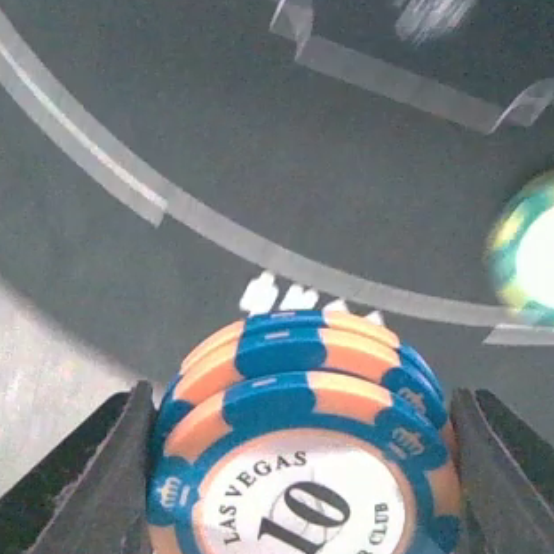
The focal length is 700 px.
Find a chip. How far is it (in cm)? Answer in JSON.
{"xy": [302, 489], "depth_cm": 7.8}
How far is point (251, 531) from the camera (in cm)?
8.0
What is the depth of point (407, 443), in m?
0.077
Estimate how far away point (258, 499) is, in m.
0.078
